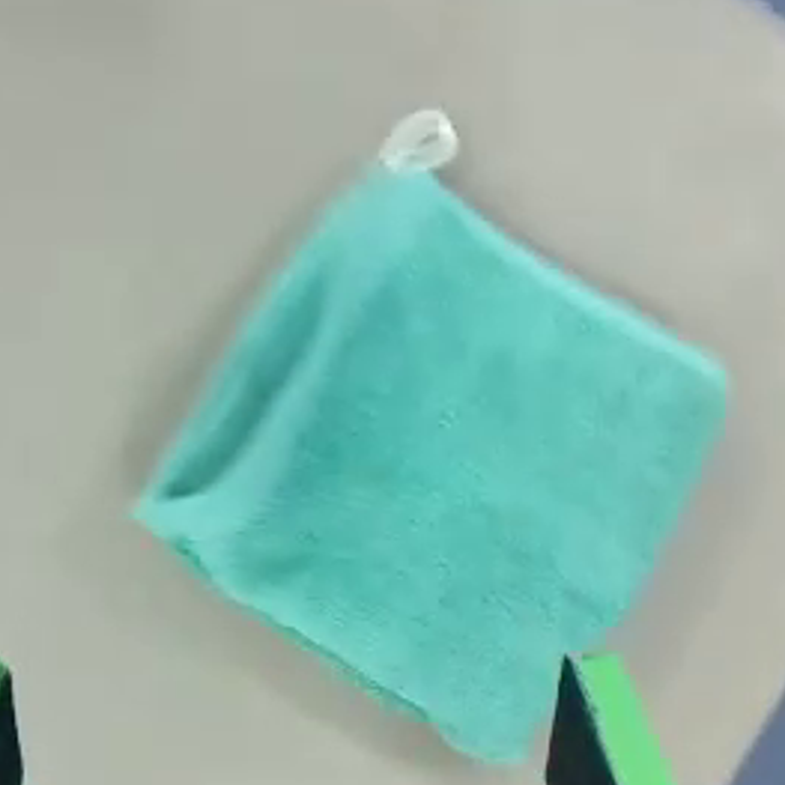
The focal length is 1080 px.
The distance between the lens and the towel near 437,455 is 394mm.
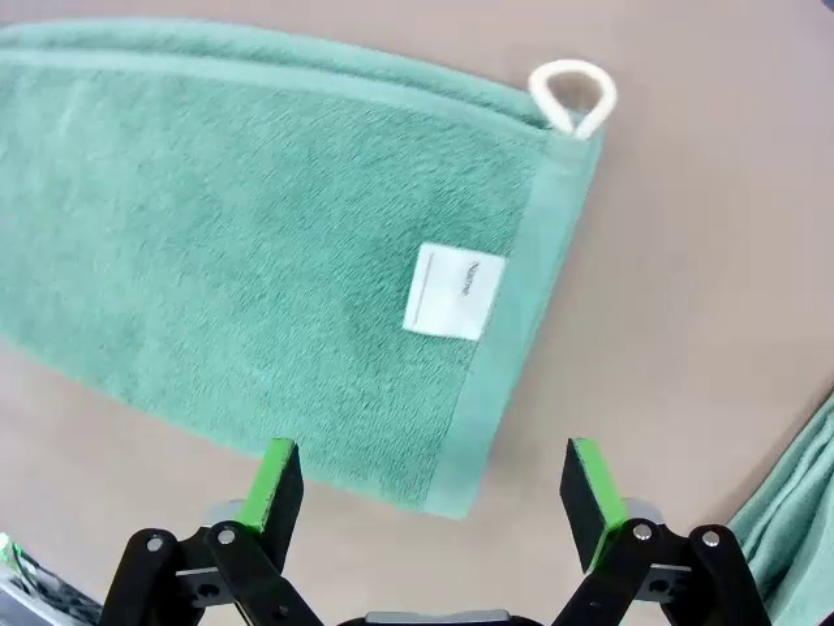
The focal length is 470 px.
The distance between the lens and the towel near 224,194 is 177mm.
